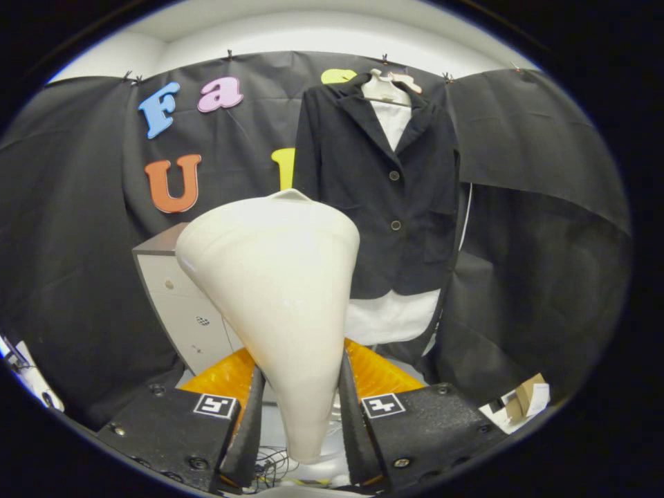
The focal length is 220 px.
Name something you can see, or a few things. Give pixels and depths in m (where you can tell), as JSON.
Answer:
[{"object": "white shirt", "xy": [392, 315], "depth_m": 0.528}, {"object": "dark jacket", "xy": [389, 187], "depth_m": 0.421}, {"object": "cream-white garment steamer", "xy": [278, 290]}, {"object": "white drawer cabinet", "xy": [181, 297], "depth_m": 0.499}]

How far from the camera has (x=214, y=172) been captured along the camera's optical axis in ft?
2.195

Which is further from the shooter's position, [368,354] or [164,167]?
[164,167]

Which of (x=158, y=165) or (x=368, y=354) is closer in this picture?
(x=368, y=354)

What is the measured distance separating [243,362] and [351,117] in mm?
465

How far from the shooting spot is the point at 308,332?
0.334 feet

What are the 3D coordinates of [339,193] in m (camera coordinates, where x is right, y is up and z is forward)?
(0.018, 0.128, 0.435)

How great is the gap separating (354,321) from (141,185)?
95.7cm

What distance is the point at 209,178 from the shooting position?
2.211 ft

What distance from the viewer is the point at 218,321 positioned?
545 millimetres

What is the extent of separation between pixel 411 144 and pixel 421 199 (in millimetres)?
135

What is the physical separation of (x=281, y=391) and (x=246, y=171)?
76.6 cm

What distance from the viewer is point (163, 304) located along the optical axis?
50.0cm

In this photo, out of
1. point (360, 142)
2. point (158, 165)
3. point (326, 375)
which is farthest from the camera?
point (158, 165)

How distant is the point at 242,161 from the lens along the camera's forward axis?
0.673 meters

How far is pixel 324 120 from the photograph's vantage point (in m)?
0.377

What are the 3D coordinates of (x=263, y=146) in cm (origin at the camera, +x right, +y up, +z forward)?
(-22.2, 40.6, 66.1)

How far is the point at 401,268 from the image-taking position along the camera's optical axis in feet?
1.607
